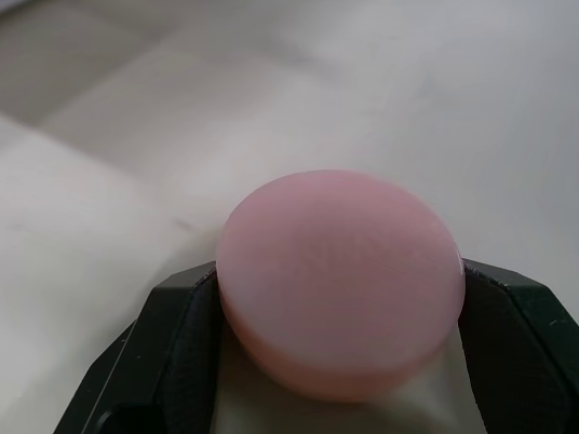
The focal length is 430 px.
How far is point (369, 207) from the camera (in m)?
0.10
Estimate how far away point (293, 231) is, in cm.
9.2
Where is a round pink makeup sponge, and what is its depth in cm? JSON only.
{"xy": [339, 280], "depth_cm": 8.5}
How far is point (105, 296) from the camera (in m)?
0.10
